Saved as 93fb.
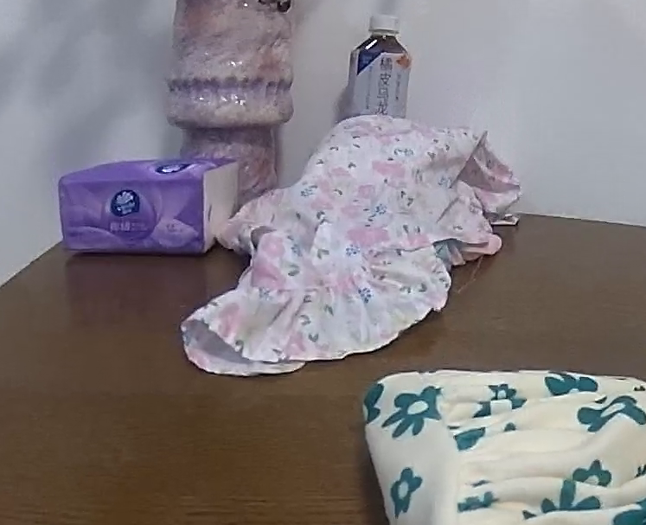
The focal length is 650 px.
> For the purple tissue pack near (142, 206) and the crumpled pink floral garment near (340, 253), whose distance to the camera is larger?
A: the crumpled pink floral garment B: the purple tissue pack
B
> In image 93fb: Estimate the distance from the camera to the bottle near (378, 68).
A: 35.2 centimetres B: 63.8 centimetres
B
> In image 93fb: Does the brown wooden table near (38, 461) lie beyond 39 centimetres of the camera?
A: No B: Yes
A
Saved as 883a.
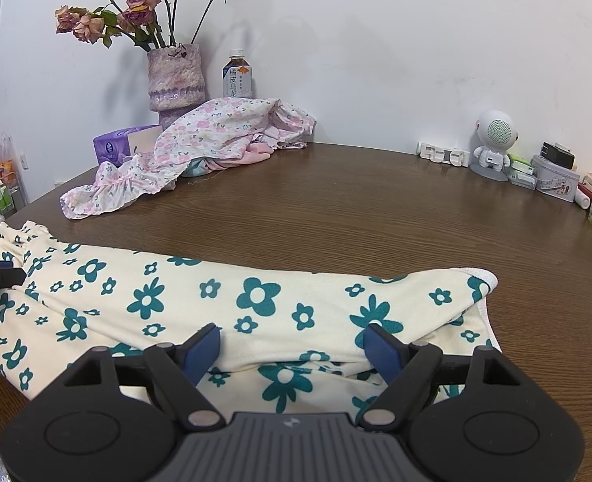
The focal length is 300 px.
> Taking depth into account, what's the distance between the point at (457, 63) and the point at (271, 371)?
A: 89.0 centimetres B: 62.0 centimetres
B
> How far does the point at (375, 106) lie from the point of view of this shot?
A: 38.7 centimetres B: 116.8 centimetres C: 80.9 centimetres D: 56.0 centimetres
D
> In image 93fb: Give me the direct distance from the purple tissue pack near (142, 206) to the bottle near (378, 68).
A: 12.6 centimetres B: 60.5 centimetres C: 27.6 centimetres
C
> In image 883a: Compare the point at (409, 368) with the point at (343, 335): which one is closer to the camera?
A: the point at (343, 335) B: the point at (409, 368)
B
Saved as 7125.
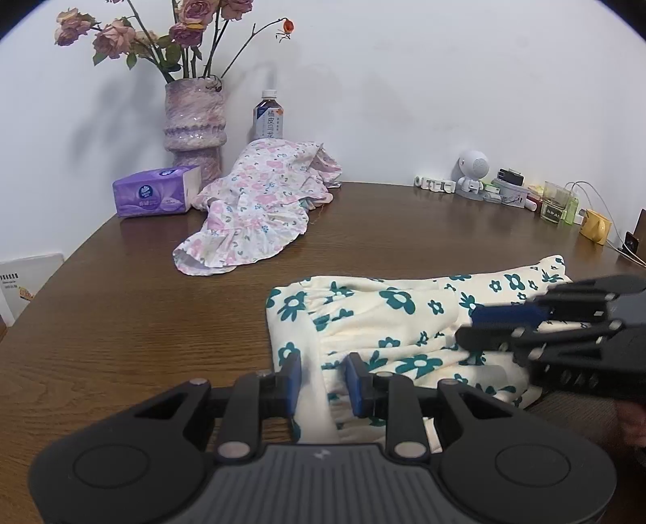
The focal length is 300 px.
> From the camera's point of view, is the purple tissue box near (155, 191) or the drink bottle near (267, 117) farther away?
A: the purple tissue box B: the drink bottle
B
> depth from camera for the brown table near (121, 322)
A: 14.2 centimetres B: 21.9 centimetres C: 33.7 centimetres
B
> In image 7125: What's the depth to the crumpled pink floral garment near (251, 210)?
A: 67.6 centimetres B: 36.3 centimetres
B
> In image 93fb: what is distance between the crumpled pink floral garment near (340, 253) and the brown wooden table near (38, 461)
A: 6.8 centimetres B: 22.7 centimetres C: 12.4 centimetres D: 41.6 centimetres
B
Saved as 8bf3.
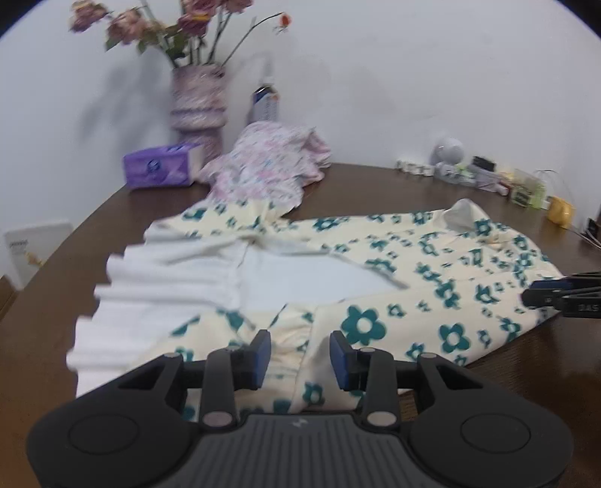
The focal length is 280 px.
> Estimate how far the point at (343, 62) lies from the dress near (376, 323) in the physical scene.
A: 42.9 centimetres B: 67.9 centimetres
B
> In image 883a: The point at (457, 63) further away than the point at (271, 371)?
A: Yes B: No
A
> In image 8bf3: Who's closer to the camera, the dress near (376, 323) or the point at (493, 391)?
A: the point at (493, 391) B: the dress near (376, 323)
A
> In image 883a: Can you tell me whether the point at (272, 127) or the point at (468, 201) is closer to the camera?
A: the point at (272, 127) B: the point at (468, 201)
B
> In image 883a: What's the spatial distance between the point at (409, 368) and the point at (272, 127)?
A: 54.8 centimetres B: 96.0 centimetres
A
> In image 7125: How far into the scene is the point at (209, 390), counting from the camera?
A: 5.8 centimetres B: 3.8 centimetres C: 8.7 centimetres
C
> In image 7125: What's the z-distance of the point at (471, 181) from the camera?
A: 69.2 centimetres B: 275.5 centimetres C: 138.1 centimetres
A
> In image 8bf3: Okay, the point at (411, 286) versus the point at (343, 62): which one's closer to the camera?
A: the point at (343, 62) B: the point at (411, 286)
B
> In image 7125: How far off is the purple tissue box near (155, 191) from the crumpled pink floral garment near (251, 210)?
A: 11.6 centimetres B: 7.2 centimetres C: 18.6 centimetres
C
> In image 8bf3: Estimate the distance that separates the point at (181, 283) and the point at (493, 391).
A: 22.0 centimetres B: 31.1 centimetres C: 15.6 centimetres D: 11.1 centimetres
A
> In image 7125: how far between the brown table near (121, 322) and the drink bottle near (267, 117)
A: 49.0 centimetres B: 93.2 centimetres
A
